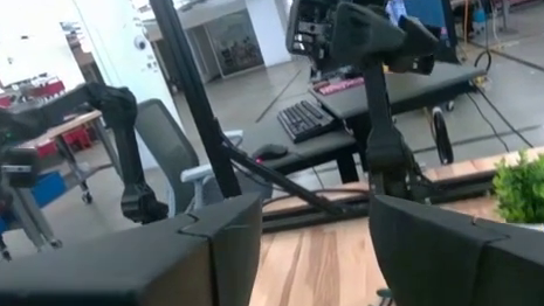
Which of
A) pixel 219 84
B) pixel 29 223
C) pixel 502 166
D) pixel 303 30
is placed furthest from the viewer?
pixel 219 84

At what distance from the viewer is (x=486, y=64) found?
4.47 metres

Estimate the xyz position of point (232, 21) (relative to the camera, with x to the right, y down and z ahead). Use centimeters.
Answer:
(-53.3, -177.6, 510.6)

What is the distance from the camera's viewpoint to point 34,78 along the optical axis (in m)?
4.31

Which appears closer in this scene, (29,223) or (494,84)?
(29,223)

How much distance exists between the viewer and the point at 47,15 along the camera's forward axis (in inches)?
171.65

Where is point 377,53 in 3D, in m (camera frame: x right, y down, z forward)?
(0.117, -0.111, 0.417)

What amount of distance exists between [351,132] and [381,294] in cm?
63.5

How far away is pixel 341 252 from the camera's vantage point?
0.74 metres

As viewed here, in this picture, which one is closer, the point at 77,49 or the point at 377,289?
the point at 377,289

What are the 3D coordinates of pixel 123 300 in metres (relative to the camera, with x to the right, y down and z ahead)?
(-0.014, 0.014, 0.037)

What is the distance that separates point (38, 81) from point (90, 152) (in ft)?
3.23

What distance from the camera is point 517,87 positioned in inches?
143.90

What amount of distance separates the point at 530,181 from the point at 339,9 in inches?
14.74

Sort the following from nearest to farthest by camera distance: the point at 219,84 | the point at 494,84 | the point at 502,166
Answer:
1. the point at 502,166
2. the point at 494,84
3. the point at 219,84

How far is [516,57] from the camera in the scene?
453.3cm

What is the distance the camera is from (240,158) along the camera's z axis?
838 mm

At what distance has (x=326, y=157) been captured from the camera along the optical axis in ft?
3.71

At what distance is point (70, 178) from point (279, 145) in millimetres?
3283

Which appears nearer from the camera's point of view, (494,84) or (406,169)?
(406,169)

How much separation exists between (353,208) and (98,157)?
4108 millimetres

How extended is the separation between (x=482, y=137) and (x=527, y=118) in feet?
1.48

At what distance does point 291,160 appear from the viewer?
111.9cm
